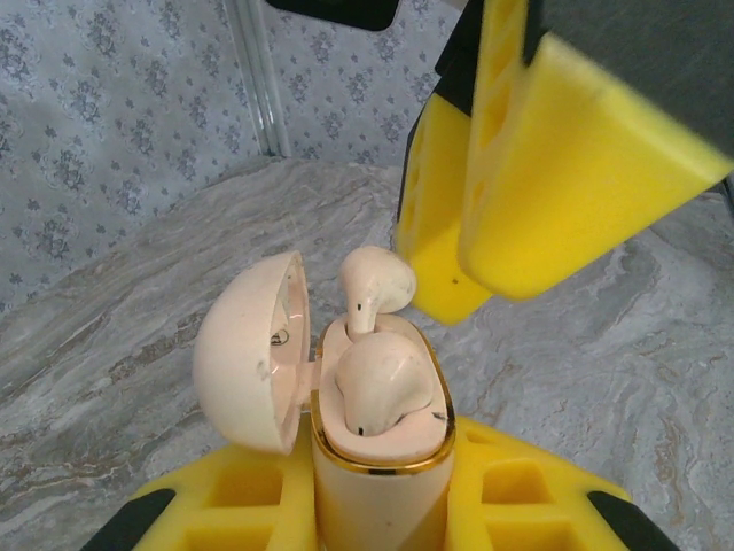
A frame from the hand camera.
Now determine: point (x=188, y=245) or point (x=406, y=281), which is farther from the camera?
a) point (x=188, y=245) b) point (x=406, y=281)
a
Need depth of point (x=31, y=320) from the camera.
a) 23.7 cm b) 46.2 cm
b
Along the viewing direction, how far away is point (x=375, y=70)?
a) 138.6 cm b) 70.4 cm c) 98.8 cm
b
Tell me the distance from the viewpoint to point (x=165, y=108).
a) 30.7 cm b) 140.1 cm c) 14.4 cm d) 65.6 cm
d
Looking at this photo, what's the depth of point (x=556, y=86)?
a) 1.3 cm b) 2.8 cm c) 6.1 cm d) 13.0 cm
c
